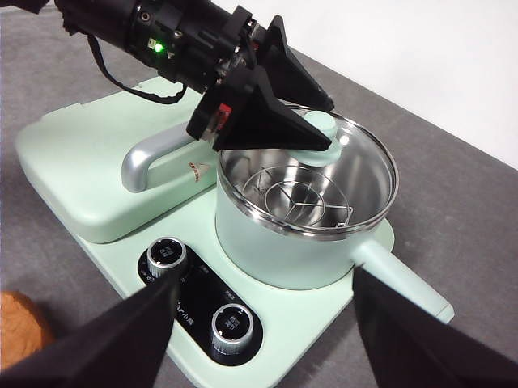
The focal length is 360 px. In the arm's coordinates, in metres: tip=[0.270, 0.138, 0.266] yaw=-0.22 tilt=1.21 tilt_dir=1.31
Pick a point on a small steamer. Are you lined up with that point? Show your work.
Small steamer: pixel (299, 243)
Where the gripper would land if it went straight down: below the picture
Error right in the picture ≈ 0.038 m
Error up in the picture ≈ 0.111 m
Picture right, in the arm's axes = (cos(yaw), sin(yaw)) = (cos(-0.22), sin(-0.22)) = (0.976, -0.218)
Picture up, in the arm's axes = (-sin(yaw), cos(yaw)) = (0.218, 0.976)
Move = error right × picture right + error up × picture up = 0.038 × (0.976, -0.218) + 0.111 × (0.218, 0.976) = (0.061, 0.100) m
New position = tip + move = (0.270, 0.138) + (0.061, 0.100) = (0.331, 0.238) m
Distance to move = √(0.061² + 0.100²) = 0.117 m
Lined up (within 0.02 m)? 0.117 ≥ 0.02, so no
